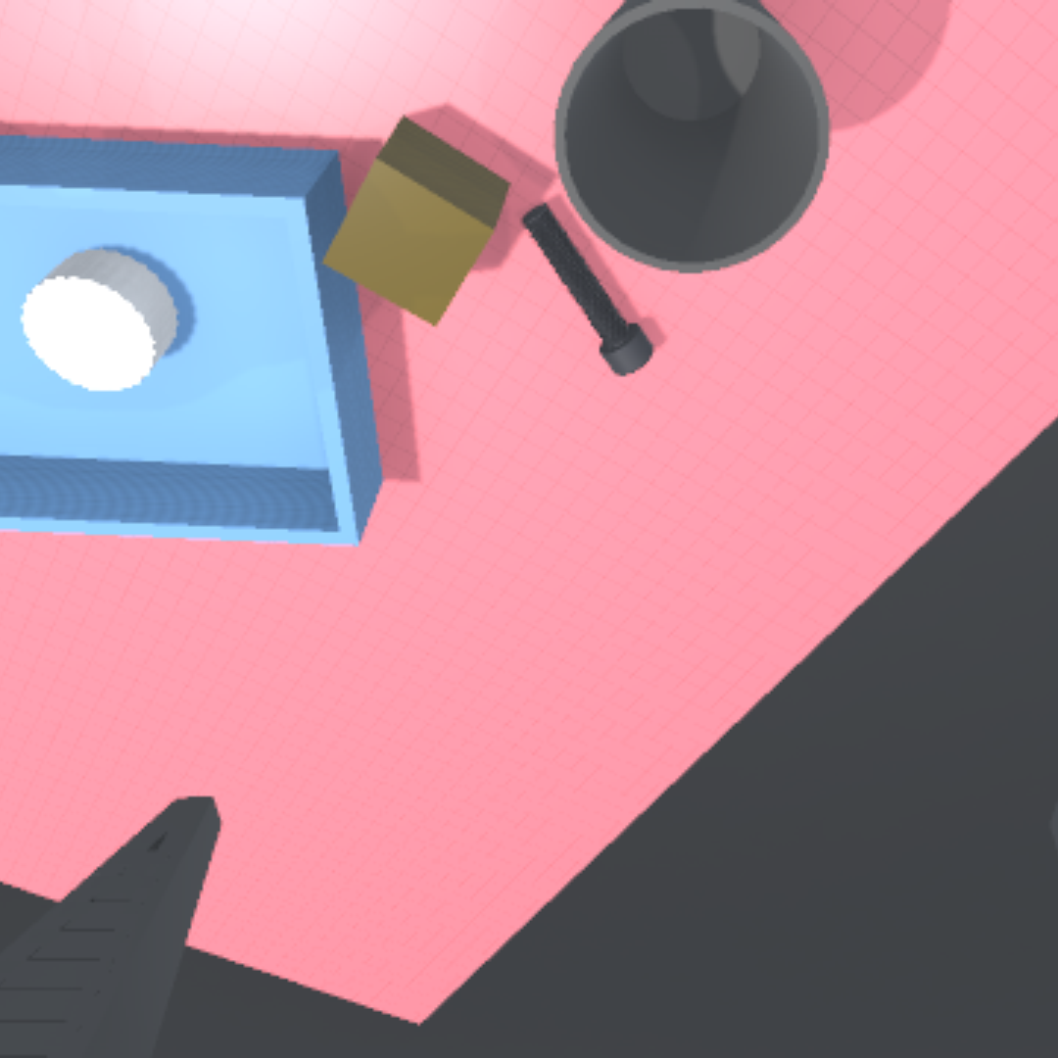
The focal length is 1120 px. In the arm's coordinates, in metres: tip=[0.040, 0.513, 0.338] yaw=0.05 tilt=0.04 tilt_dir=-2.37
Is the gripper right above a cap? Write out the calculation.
Cap: pixel (101, 318)
Where the gripper would land: (671, 60)
Error right in the picture: about -0.206 m
Error up in the picture: about -0.089 m
Picture right, in the arm's axes = (cos(yaw), sin(yaw)) = (cos(0.05), sin(0.05)) = (0.999, 0.050)
Picture up, in the arm's axes = (-sin(yaw), cos(yaw)) = (-0.050, 0.999)
Move = error right * picture right + error up * picture up = -0.206 * (0.999, 0.050) + (-0.089) * (-0.050, 0.999) = (-0.201, -0.099) m
Goal = tip + move = (0.040, 0.513) + (-0.201, -0.099) = (-0.161, 0.414) m
Length of the move = sqrt((-0.201)^2 + (-0.099)^2) = 0.224 m
Lined up (within 0.02 m)? 0.224 >= 0.02, so no
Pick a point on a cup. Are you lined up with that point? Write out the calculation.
Cup: pixel (692, 133)
Where the gripper would land: (671, 60)
Error right in the picture: about 0.008 m
Error up in the picture: about -0.020 m
Picture right, in the arm's axes = (cos(yaw), sin(yaw)) = (cos(0.05), sin(0.05)) = (0.999, 0.050)
Picture up, in the arm's axes = (-sin(yaw), cos(yaw)) = (-0.050, 0.999)
Move = error right * picture right + error up * picture up = 0.008 * (0.999, 0.050) + (-0.020) * (-0.050, 0.999) = (0.009, -0.020) m
Goal = tip + move = (0.040, 0.513) + (0.009, -0.020) = (0.049, 0.493) m
Length of the move = sqrt(0.009^2 + (-0.020)^2) = 0.022 m
Lined up (within 0.02 m)? 0.022 >= 0.02, so no
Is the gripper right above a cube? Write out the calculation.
Cube: pixel (418, 221)
Where the gripper would land: (671, 60)
Error right in the picture: about -0.081 m
Error up in the picture: about -0.042 m
Picture right, in the arm's axes = (cos(yaw), sin(yaw)) = (cos(0.05), sin(0.05)) = (0.999, 0.050)
Picture up, in the arm's axes = (-sin(yaw), cos(yaw)) = (-0.050, 0.999)
Move = error right * picture right + error up * picture up = -0.081 * (0.999, 0.050) + (-0.042) * (-0.050, 0.999) = (-0.079, -0.046) m
Goal = tip + move = (0.040, 0.513) + (-0.079, -0.046) = (-0.039, 0.467) m
Length of the move = sqrt((-0.079)^2 + (-0.046)^2) = 0.091 m
Lined up (within 0.02 m)? 0.091 >= 0.02, so no
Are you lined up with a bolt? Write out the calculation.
Bolt: pixel (589, 295)
Where the gripper would land: (671, 60)
Error right in the picture: about -0.028 m
Error up in the picture: about -0.081 m
Picture right, in the arm's axes = (cos(yaw), sin(yaw)) = (cos(0.05), sin(0.05)) = (0.999, 0.050)
Picture up, in the arm's axes = (-sin(yaw), cos(yaw)) = (-0.050, 0.999)
Move = error right * picture right + error up * picture up = -0.028 * (0.999, 0.050) + (-0.081) * (-0.050, 0.999) = (-0.024, -0.082) m
Goal = tip + move = (0.040, 0.513) + (-0.024, -0.082) = (0.016, 0.431) m
Length of the move = sqrt((-0.024)^2 + (-0.082)^2) = 0.085 m
Lined up (within 0.02 m)? 0.085 >= 0.02, so no
